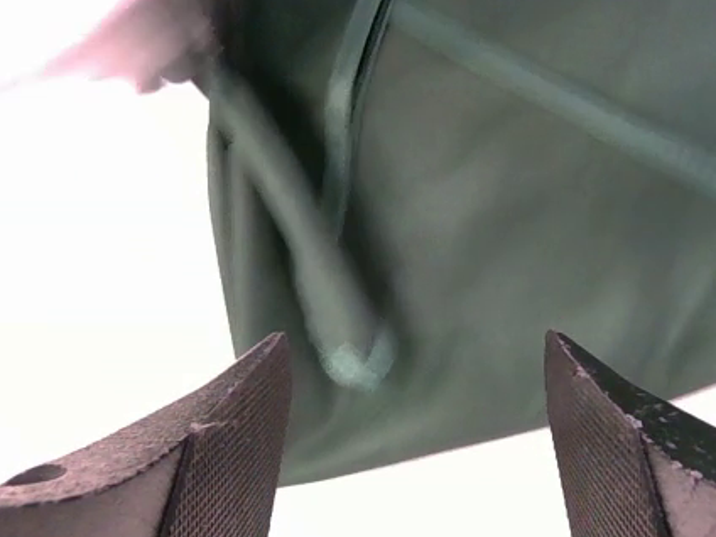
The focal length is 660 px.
For the point at (360, 276) versus the point at (108, 244), the deeper object is the point at (108, 244).
In camera coordinates, the point at (433, 171) has a depth of 8.3 inches.
From the viewpoint of this photo, the point at (686, 66) is 6.9 inches away.
